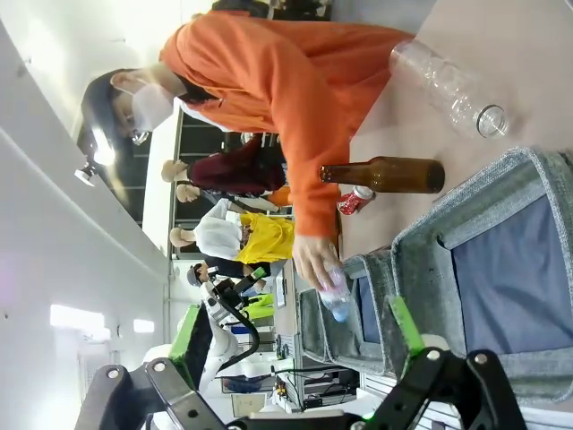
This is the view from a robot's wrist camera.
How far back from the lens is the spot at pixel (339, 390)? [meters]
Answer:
2.36
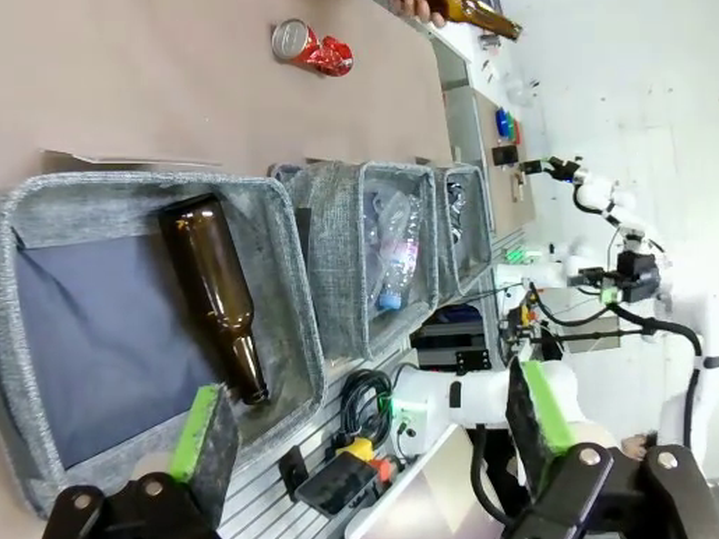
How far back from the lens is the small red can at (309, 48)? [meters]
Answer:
0.57
